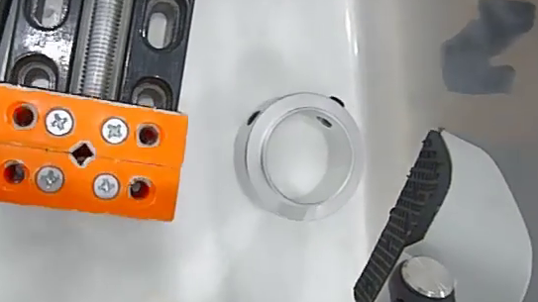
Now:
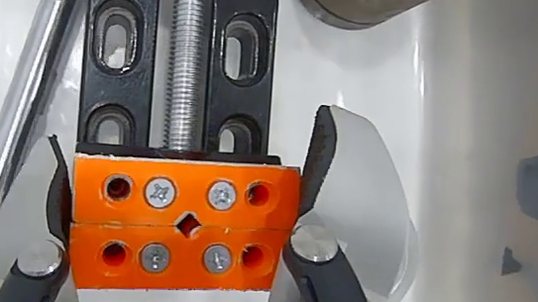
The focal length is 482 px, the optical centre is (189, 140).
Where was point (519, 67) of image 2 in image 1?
out of view
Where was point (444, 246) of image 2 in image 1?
[390, 144]
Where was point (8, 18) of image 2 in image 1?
out of view
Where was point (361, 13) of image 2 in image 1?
out of view
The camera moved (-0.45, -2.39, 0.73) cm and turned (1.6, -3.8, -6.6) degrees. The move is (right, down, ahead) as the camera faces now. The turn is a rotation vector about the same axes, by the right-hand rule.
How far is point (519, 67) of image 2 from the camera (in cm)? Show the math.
Same point in image 1: out of view, so can't triangulate
Depth: about 15.1 cm
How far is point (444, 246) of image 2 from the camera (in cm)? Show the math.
Same point in image 1: (390, 144)
Lens distortion: too large to triangulate
Depth: about 18.4 cm
